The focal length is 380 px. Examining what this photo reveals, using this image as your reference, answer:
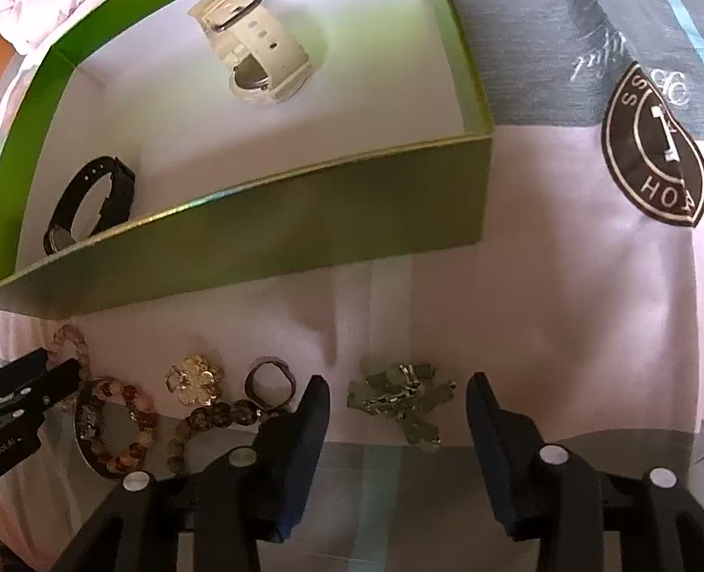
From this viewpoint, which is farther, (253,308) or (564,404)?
(253,308)

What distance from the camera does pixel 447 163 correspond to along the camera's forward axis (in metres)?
0.080

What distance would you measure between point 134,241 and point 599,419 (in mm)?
167

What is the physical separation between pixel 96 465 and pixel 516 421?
0.215 metres

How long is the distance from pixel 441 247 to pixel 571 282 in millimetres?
52

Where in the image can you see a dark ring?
[268, 379]

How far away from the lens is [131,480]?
0.067 meters

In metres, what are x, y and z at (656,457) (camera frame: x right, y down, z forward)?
(0.109, 0.064, 0.094)

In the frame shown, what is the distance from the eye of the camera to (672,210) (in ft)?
0.334

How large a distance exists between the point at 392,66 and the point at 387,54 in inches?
0.41

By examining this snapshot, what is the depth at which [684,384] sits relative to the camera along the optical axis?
0.302 feet

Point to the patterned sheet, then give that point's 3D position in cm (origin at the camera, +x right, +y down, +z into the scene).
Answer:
[622,318], at (9.8, 1.2, 11.3)

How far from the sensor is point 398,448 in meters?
0.131

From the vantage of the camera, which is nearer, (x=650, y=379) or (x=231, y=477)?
(x=231, y=477)

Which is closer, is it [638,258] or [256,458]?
[256,458]

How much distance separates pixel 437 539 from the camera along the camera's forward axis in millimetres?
119

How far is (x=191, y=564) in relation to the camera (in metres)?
0.144

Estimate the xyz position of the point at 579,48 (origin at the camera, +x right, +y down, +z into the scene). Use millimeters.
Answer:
(110, -122, 138)

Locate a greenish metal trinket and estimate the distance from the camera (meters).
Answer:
(400,401), 0.134 meters

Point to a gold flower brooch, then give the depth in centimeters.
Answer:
(194, 379), 15.2 centimeters

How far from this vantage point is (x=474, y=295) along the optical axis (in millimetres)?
134
